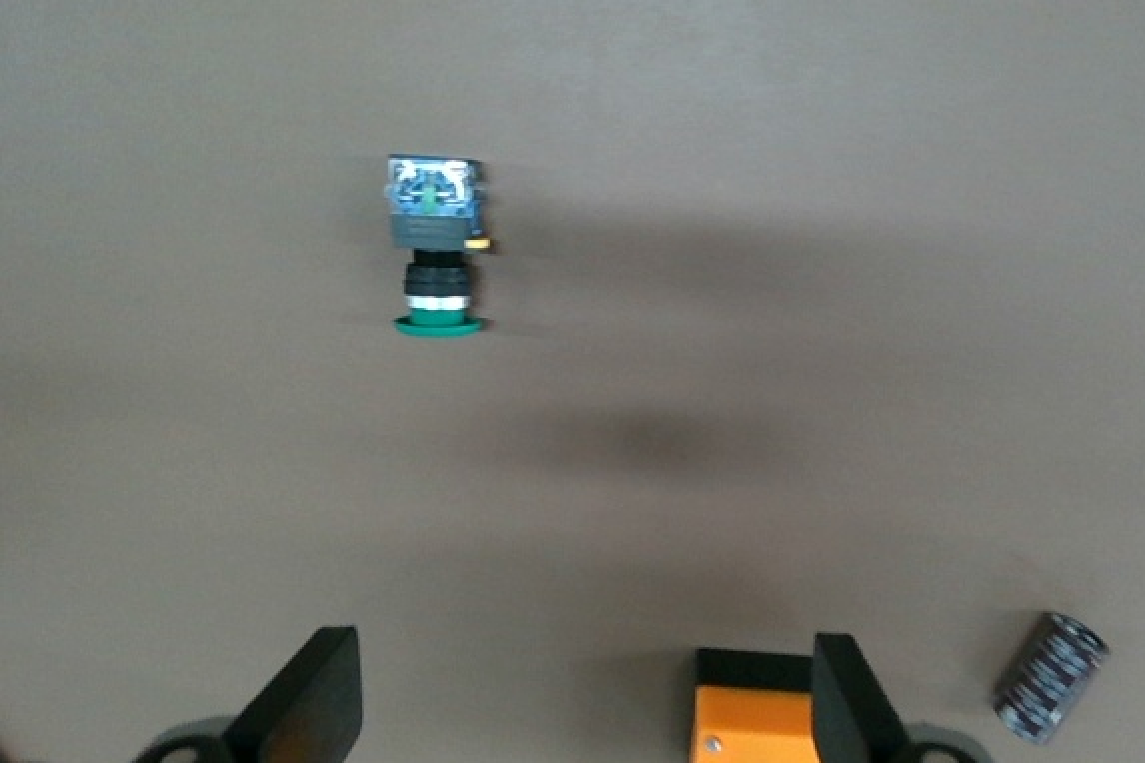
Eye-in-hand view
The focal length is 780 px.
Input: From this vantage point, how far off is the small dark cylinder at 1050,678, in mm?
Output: About 392 mm.
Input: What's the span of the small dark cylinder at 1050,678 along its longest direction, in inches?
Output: It's about 2.6 in long.
